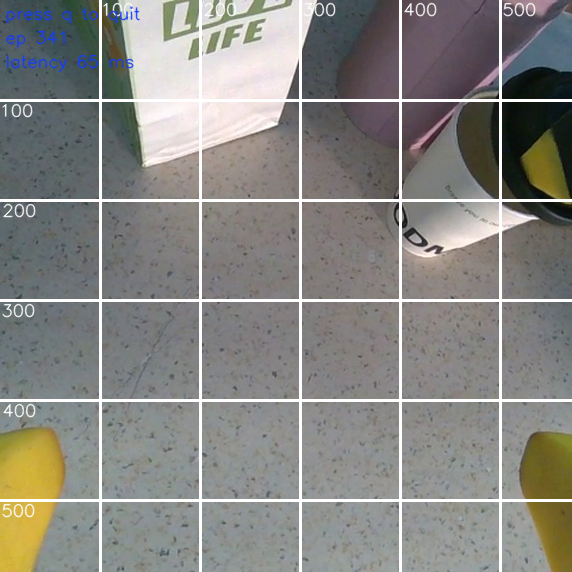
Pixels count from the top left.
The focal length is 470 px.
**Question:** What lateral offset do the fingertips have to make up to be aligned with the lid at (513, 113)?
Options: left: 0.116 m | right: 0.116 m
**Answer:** right: 0.116 m

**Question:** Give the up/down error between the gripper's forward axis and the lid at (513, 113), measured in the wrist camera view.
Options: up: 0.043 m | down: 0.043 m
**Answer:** up: 0.043 m

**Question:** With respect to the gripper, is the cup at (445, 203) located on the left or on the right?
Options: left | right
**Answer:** right

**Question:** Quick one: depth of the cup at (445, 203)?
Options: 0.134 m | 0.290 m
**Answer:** 0.290 m

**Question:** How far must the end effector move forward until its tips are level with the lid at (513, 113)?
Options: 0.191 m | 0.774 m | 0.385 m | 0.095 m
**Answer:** 0.191 m

